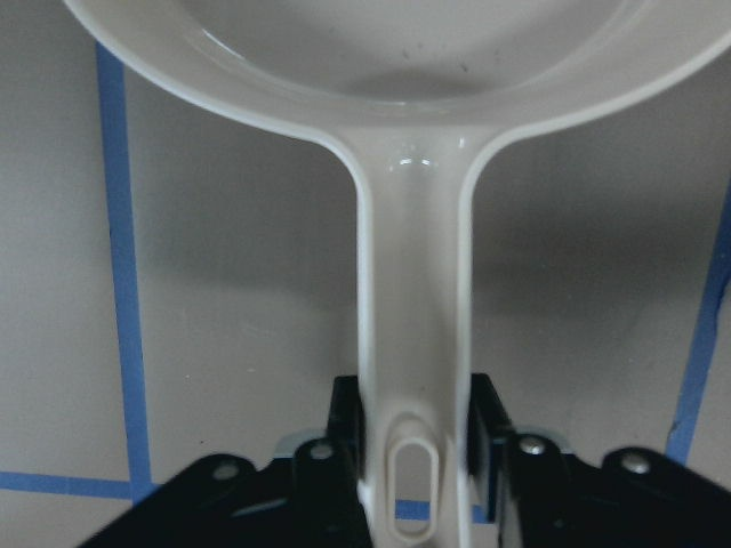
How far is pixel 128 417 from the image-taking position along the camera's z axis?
0.236m

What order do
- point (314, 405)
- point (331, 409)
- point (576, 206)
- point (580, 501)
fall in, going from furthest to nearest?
point (314, 405) → point (576, 206) → point (331, 409) → point (580, 501)

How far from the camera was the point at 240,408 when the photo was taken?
0.765ft

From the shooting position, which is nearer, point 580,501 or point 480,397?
point 580,501

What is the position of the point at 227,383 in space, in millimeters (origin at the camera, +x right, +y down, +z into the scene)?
(-63, 48, 230)

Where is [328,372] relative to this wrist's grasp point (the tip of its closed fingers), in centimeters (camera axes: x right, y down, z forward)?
(-3.1, 0.4, 6.8)

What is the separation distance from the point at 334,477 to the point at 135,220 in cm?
15.4

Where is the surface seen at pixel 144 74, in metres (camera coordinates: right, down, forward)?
(-0.065, -0.056, 0.150)

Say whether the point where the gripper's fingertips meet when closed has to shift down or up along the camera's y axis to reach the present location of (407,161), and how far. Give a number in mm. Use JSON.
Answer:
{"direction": "up", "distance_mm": 70}

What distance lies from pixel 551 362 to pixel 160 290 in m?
0.165

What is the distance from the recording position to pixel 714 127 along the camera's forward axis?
0.197 meters

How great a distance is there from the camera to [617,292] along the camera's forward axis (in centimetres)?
21.5

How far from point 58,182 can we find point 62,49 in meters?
0.049

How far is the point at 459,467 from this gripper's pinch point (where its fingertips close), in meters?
0.023

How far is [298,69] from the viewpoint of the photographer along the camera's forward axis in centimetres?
19.2

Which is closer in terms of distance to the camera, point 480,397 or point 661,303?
point 480,397

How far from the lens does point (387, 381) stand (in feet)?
0.499

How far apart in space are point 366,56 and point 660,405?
18.7cm

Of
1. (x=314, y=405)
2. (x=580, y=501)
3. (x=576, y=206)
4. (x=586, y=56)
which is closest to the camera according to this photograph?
(x=580, y=501)

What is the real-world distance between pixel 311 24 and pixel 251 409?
0.515 feet

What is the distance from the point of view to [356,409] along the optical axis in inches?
5.46

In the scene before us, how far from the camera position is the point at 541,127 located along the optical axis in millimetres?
145

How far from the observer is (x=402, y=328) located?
0.153 m

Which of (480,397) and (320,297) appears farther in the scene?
(320,297)

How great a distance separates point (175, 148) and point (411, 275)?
0.368 feet

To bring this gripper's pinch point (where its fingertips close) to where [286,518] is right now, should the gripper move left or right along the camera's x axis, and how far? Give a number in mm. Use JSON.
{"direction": "left", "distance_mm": 25}

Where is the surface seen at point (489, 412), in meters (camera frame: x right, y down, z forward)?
(0.028, 0.034, 0.131)
